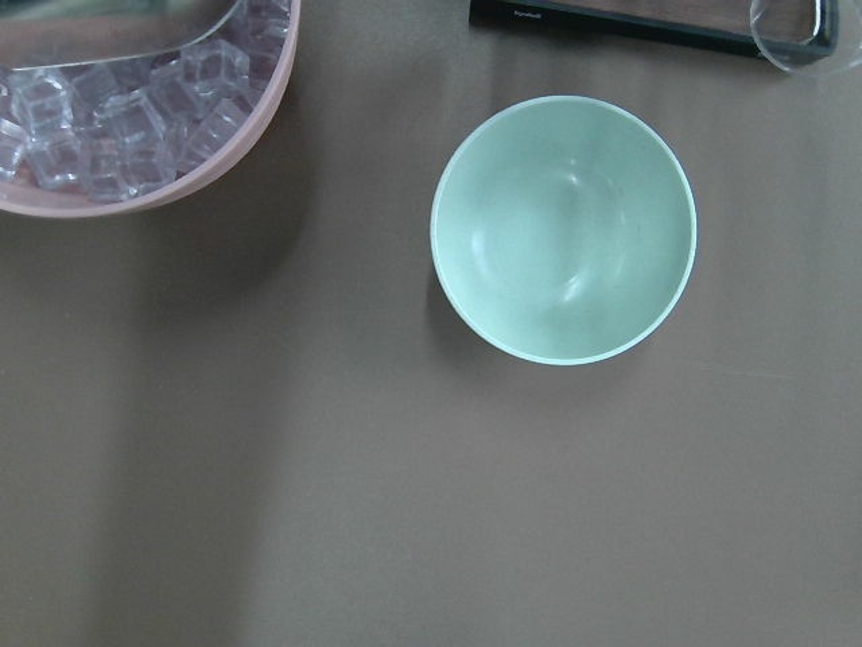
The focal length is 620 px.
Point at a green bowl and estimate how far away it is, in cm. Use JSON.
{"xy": [563, 219], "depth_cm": 36.7}
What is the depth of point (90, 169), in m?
0.305
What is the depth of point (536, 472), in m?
0.375
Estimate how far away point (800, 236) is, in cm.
38.3
